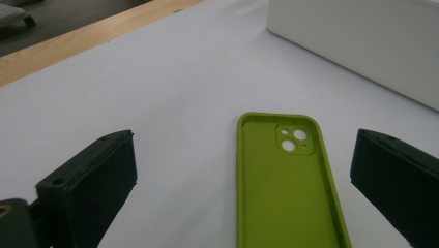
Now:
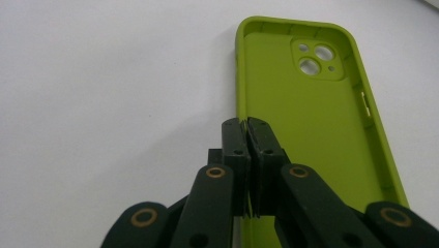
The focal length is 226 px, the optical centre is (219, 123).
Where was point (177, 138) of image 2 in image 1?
[192, 197]
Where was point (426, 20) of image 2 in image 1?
[372, 93]
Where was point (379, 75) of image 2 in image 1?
[339, 139]
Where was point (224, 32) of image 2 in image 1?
[222, 117]
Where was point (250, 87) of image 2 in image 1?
[241, 157]
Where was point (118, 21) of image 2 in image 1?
[149, 115]
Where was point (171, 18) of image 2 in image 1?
[185, 110]
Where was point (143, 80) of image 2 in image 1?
[167, 156]
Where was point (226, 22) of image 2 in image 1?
[223, 109]
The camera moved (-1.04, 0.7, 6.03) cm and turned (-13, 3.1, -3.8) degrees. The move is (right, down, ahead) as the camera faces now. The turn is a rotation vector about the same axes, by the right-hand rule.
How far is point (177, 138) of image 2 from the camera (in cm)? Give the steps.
Match in image 1: (192, 197)
Lens distortion: small
Without the rotation = (192, 197) rotated by (13, -3.1, 3.8) degrees = (178, 141)
Disparity in y = 141 − 138 = 3 px, too small to triangulate
Depth by eye ≈ 12.2 cm
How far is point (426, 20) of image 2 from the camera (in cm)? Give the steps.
Match in image 1: (372, 93)
Lens distortion: small
Without the rotation = (372, 93) rotated by (13, -3.1, 3.8) degrees = (365, 51)
Disparity in x = 365 − 426 = -61 px
Pixels from centre = 365 − 219 = 146 px
Depth = (focal length × move right − pixels from centre × move ahead) ÷ disparity = (226 × (-1.04) − 146 × 6.03) ÷ (-61) = (-235.04 − 880.38) ÷ (-61) = -1115.42 ÷ (-61) = 18.3 cm
